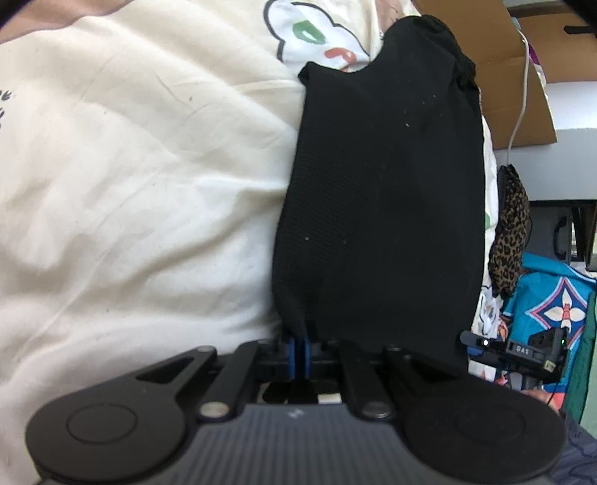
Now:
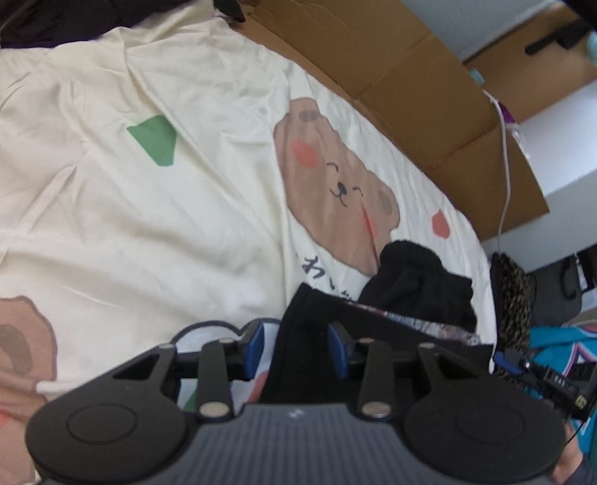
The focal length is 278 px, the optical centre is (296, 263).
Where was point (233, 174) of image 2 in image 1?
out of view
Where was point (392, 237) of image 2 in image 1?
hidden
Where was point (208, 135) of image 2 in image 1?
out of view
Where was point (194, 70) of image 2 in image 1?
out of view
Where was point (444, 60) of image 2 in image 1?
out of view
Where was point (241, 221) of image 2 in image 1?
out of view
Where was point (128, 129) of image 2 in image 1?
out of view
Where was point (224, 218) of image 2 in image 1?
out of view
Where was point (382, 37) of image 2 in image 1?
out of view
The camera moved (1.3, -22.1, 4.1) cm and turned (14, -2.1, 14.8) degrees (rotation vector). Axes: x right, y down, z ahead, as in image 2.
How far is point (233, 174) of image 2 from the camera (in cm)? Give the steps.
Match in image 1: out of view, so can't triangulate
Depth by eye ≈ 21.3 cm
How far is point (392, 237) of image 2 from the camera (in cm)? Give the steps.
Match in image 1: hidden, so can't triangulate
Depth by eye ≈ 32.3 cm
